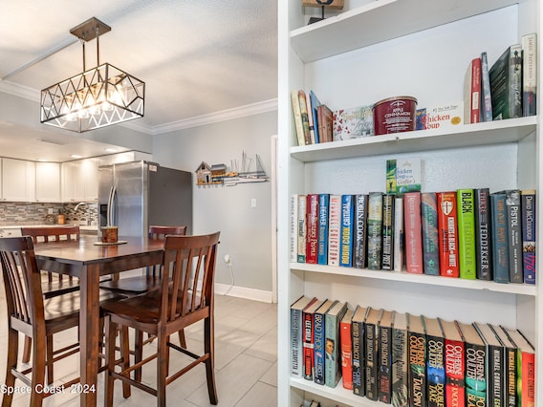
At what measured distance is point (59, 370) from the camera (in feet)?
5.97

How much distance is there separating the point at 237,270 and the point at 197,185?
1.29 metres

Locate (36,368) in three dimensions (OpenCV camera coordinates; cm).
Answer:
(-103, 72, 119)

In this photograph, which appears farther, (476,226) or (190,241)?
(190,241)

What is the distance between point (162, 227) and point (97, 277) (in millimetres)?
1121

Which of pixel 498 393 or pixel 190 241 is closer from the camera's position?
pixel 498 393

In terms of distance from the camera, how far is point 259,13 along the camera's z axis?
1833mm

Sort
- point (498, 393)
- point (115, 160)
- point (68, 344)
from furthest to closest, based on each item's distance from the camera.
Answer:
point (115, 160)
point (68, 344)
point (498, 393)

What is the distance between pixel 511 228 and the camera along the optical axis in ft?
2.29

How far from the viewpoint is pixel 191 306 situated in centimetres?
146

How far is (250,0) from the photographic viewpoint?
5.61 feet

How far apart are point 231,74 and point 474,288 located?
2.56 metres

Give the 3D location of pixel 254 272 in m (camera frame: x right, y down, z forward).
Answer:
(-0.21, 0.85, 3.37)

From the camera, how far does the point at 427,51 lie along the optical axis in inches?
38.4

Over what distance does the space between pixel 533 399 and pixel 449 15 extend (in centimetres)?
112

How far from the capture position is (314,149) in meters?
0.95

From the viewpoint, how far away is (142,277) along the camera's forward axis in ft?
6.61

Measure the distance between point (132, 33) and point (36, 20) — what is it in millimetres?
575

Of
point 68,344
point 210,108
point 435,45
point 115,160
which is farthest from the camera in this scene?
point 115,160

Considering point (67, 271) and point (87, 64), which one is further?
point (87, 64)

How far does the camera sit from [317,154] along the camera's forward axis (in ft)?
3.38

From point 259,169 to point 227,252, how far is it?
1.15 m

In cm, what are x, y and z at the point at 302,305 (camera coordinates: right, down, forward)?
(12, 38, 103)
